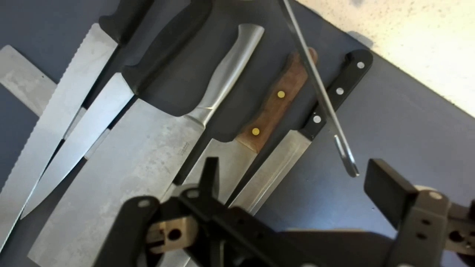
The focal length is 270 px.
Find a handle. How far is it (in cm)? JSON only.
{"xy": [254, 134], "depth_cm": 25.1}
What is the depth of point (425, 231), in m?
0.086
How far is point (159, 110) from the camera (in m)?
0.265
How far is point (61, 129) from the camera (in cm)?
26.0
